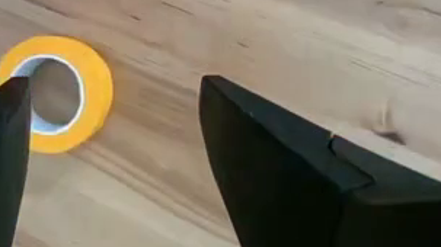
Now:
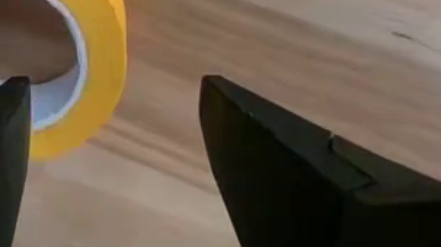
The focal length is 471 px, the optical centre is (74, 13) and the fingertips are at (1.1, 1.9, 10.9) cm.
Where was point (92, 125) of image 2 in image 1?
[80, 135]
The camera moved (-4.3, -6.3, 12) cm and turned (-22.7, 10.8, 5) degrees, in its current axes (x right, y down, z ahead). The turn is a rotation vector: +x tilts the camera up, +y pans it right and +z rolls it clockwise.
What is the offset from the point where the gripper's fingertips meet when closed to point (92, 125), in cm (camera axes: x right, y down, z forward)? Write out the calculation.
Match in image 1: (80, 135)
Lens distortion: small
Without the rotation = (80, 135) rotated by (22.7, -10.8, -5) degrees = (-7, -52)
Parallax in y = -52 - 125 = -177 px
Pixels from centre = -52 - 13 = -65 px
Depth = (focal length * move down - pixels from centre * move ahead) / parallax = (471 * (-6.3) - (-65) * 12) / (-177) = (-2967.3 - (-780)) / (-177) = -2187.3 / (-177) = 12.4 cm
Right of the camera = (x - centre x) * depth / focal length = (92 - 74) * 12.4 / 471 = 0.5 cm
Down from the camera = (y - centre y) * depth / focal length = (125 - 13) * 12.4 / 471 = 2.9 cm
From the fingertips = (right, down, depth) - fingertips = (0.5, 2.9, 12.4) - (1.1, 1.9, 10.9) = (-0.6, 1.0, 1.5) cm
Would closing now pinch that exact spot? maybe
